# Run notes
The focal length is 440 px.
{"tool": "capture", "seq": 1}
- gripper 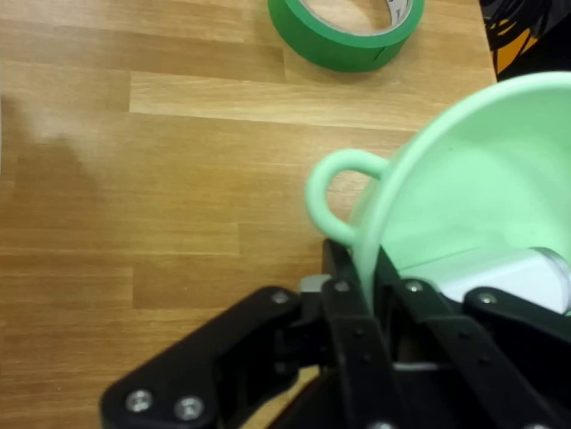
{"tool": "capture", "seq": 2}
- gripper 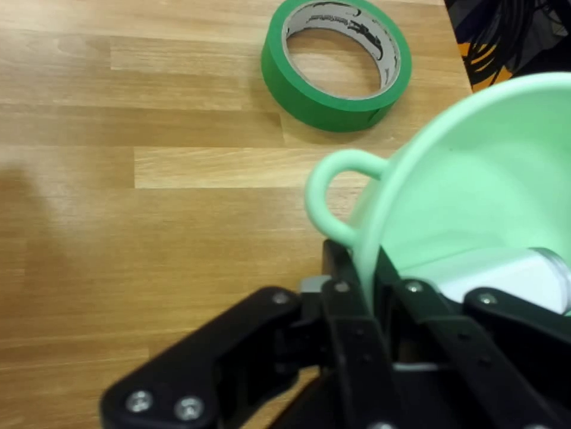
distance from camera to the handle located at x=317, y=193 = 0.162m
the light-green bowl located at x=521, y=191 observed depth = 0.201m
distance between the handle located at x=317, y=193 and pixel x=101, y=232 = 0.131m
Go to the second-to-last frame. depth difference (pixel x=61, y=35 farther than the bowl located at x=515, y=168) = 0.055m
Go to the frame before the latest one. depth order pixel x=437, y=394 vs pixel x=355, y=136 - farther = pixel x=355, y=136
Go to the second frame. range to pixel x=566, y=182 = 0.198m
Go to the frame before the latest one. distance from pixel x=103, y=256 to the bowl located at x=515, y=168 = 0.197m
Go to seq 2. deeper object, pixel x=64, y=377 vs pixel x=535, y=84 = pixel x=64, y=377
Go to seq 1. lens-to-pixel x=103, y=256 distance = 0.216m
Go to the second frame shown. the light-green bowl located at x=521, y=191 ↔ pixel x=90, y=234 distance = 0.213m
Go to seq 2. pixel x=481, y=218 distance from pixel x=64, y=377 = 0.208m
